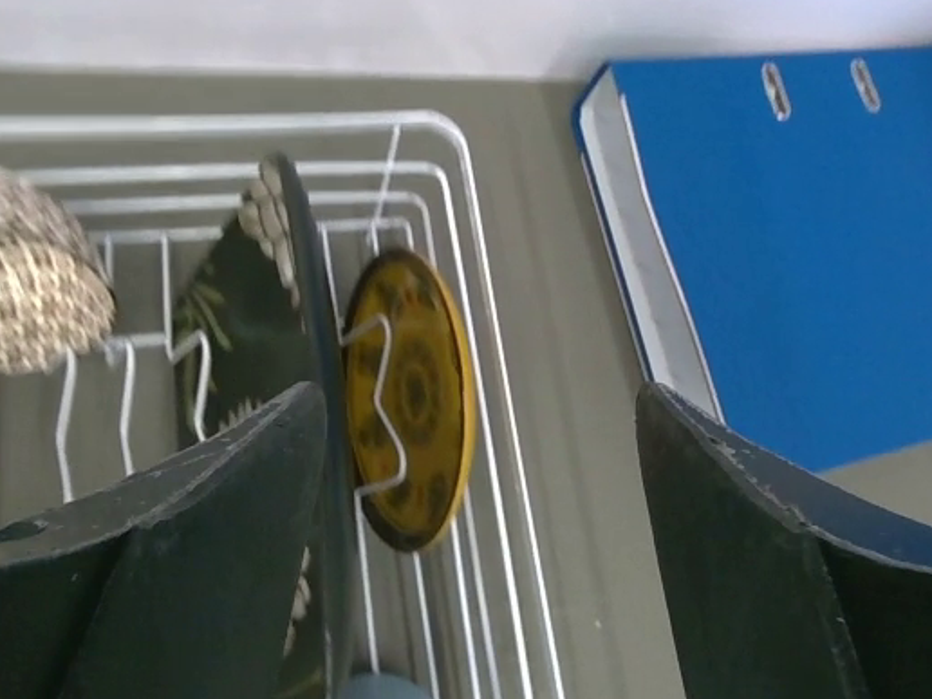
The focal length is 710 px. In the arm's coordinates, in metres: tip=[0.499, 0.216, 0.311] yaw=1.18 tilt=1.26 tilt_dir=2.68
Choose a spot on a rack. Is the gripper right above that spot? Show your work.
Rack: pixel (457, 620)
Going straight down, the gripper lands at: (373, 507)
Gap right in the image ≈ 0.056 m
Gap up in the image ≈ -0.056 m
Image right, in the arm's axes = (cos(yaw), sin(yaw)) = (cos(1.18), sin(1.18)) = (0.381, 0.925)
Image up, in the arm's axes = (-sin(yaw), cos(yaw)) = (-0.925, 0.381)
Move = gap right · image right + gap up · image up = 0.056 · (0.381, 0.925) + (-0.056) · (-0.925, 0.381) = (0.073, 0.030) m
New position = tip + move = (0.499, 0.216) + (0.073, 0.030) = (0.572, 0.246) m
Length of the move = √(0.073² + 0.030²) = 0.079 m
Lined up (within 0.02 m)? 0.079 ≥ 0.02, so no
